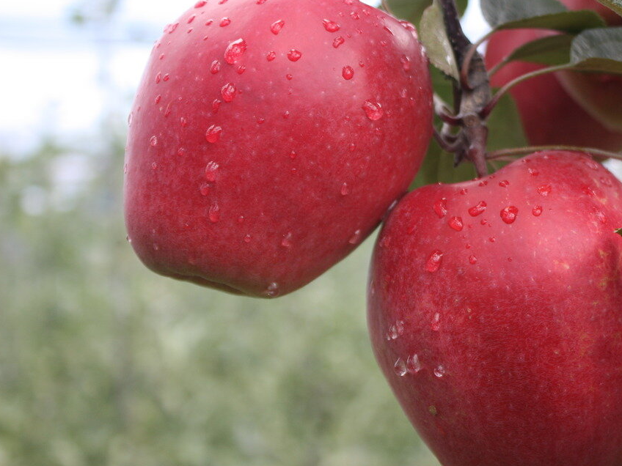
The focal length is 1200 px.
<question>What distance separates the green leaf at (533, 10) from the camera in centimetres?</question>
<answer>34.5 cm.</answer>
